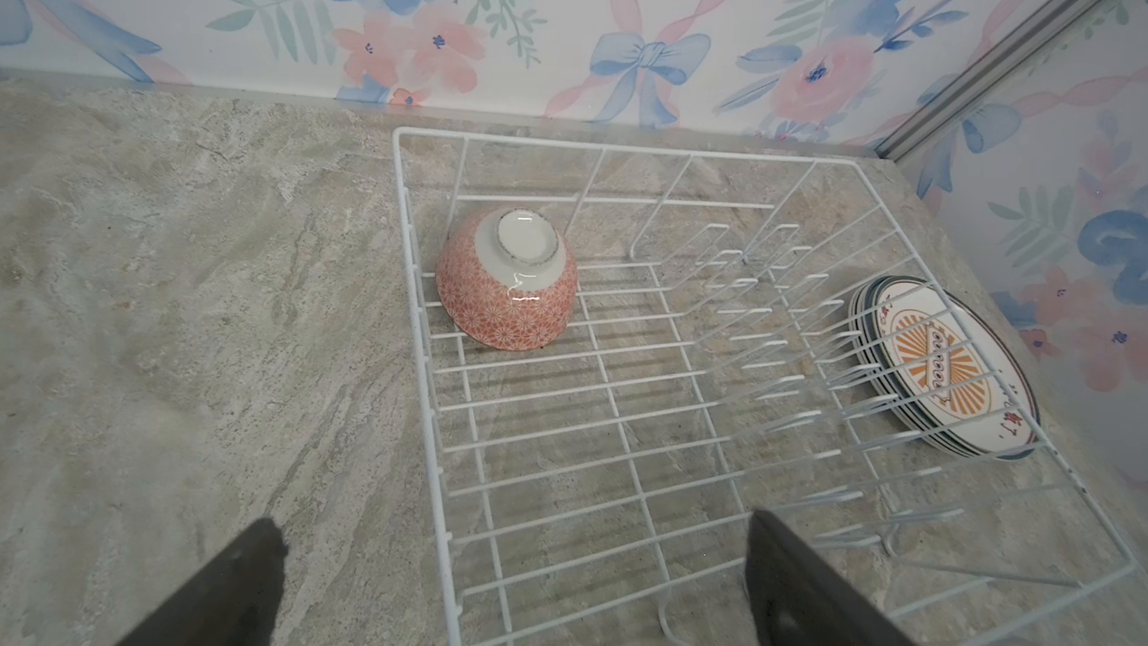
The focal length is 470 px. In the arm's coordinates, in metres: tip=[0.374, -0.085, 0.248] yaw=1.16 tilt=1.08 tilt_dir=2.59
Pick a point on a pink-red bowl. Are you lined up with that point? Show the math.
Pink-red bowl: at (505, 279)
Going straight down, the gripper lands at: (400, 592)
Error right in the picture ≈ 0.047 m
Error up in the picture ≈ 0.170 m
Picture right, in the arm's axes = (cos(yaw), sin(yaw)) = (cos(1.16), sin(1.16)) = (0.399, 0.917)
Picture up, in the arm's axes = (-sin(yaw), cos(yaw)) = (-0.917, 0.399)
Move = error right · picture right + error up · picture up = 0.047 · (0.399, 0.917) + 0.170 · (-0.917, 0.399) = (-0.137, 0.111) m
Target = tip + move = (0.374, -0.085) + (-0.137, 0.111) = (0.237, 0.026) m
Length of the move = √((-0.137)² + 0.111²) = 0.176 m
Lined up (within 0.02 m)? 0.176 ≥ 0.02, so no
